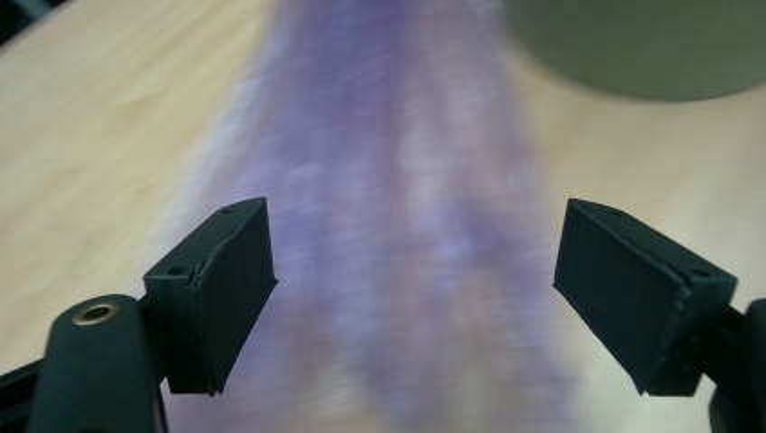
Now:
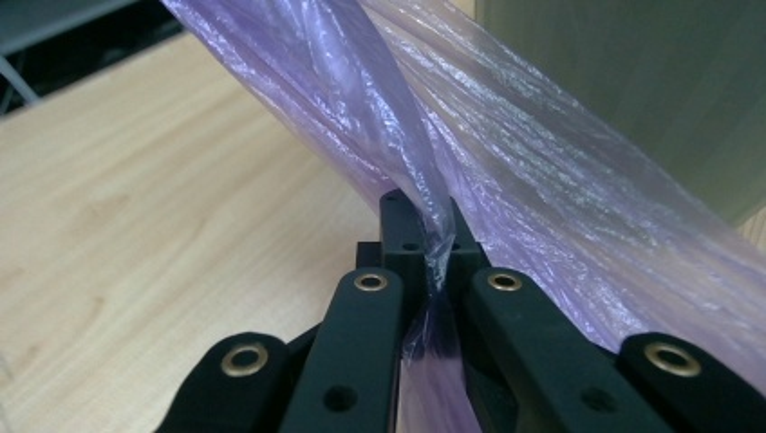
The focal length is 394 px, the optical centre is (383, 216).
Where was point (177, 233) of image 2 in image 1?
[199, 128]
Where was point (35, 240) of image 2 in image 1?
[76, 143]
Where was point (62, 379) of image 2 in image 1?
[121, 254]
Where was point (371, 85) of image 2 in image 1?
out of view
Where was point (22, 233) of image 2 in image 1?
[64, 138]
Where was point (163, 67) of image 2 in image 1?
out of view
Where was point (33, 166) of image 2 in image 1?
[59, 76]
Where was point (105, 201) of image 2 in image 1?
[130, 103]
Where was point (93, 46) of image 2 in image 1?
out of view
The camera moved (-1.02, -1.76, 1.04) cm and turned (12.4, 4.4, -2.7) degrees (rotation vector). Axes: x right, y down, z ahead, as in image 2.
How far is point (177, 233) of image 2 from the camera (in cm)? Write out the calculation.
Match in image 1: (199, 128)
Lens distortion: small
With the camera's turn undone = (199, 128) rotated by (-12.4, -4.4, 2.7) degrees = (169, 204)
Shift in y = 204 − 233 = -29 px
Pixels from centre = 204 − 216 = -12 px
Depth = (focal length × move down − pixels from centre × move ahead) / shift = (394 × (-1.76) − (-12) × 1.04) / (-29) = (-693.44 − (-12.48)) / (-29) = -680.96 / (-29) = 23.5 cm
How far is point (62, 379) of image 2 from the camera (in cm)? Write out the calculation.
Match in image 1: (121, 254)
Lens distortion: small
With the camera's turn undone = (121, 254) rotated by (-12.4, -4.4, 2.7) degrees = (58, 334)
Shift in y = 334 − 379 = -45 px
Pixels from centre = 334 − 216 = 118 px
Depth = (focal length × move down − pixels from centre × move ahead) / shift = (394 × (-1.76) − 118 × 1.04) / (-45) = (-693.44 − 122.72) / (-45) = -816.16 / (-45) = 18.1 cm
